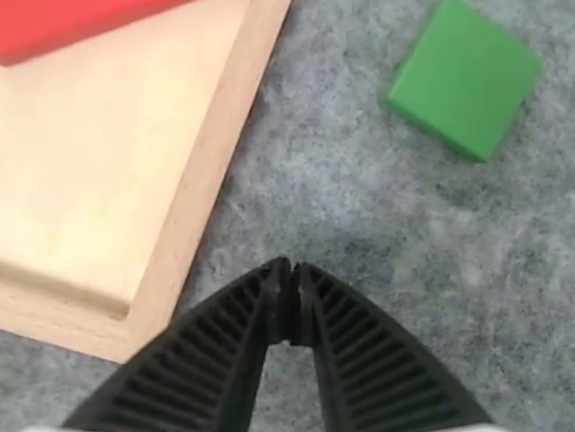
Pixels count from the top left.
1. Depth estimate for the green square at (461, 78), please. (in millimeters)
The depth is 153 millimeters.
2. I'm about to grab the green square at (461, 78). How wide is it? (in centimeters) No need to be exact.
It's about 4 centimeters across.
